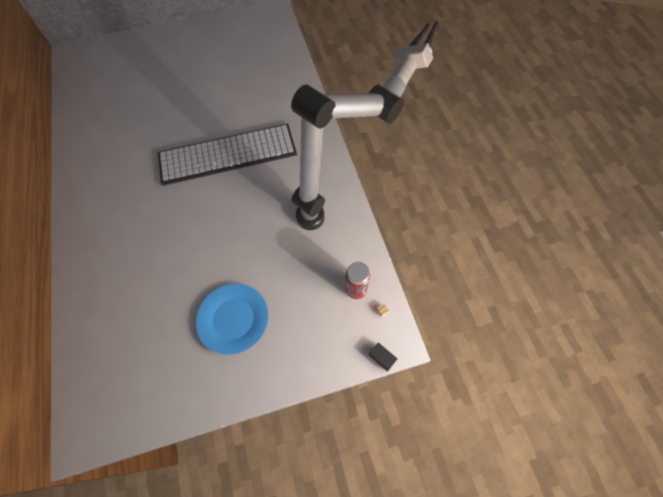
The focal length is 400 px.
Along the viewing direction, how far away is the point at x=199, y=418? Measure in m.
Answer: approximately 0.98 metres
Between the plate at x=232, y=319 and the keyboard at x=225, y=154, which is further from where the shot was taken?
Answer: the keyboard
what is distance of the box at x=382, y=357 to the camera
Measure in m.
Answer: approximately 1.00 metres
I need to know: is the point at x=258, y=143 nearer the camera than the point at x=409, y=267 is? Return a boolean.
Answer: true
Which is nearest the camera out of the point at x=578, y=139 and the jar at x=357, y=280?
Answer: the jar at x=357, y=280
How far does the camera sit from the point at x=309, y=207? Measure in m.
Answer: approximately 1.08 metres
